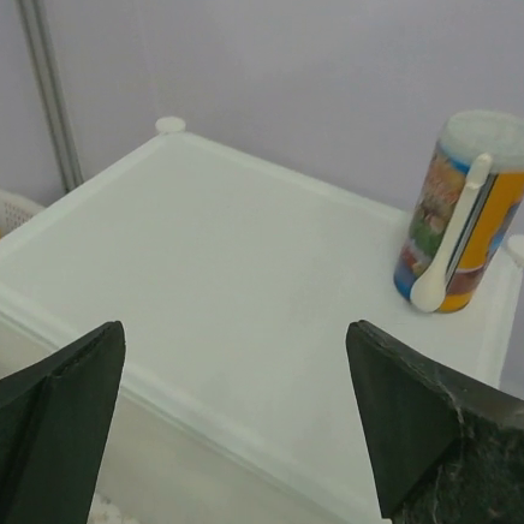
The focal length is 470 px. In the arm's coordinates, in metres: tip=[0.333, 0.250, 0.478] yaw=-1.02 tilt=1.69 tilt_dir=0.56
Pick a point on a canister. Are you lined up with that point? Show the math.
Canister: at (469, 206)
Spot straight below the gripper: (226, 515)
Error right in the image ≈ 0.150 m
Error up in the image ≈ 0.152 m
Image right, in the arm's axes = (cos(yaw), sin(yaw)) = (cos(-1.02), sin(-1.02)) = (0.523, -0.852)
Image up, in the arm's axes = (-sin(yaw), cos(yaw)) = (0.852, 0.523)
Move = error right × image right + error up × image up = 0.150 × (0.523, -0.852) + 0.152 × (0.852, 0.523) = (0.208, -0.048) m
New position = tip + move = (0.333, 0.250) + (0.208, -0.048) = (0.541, 0.202) m
Length of the move = √(0.208² + (-0.048)²) = 0.213 m
Lined up (within 0.02 m)? 0.213 ≥ 0.02, so no
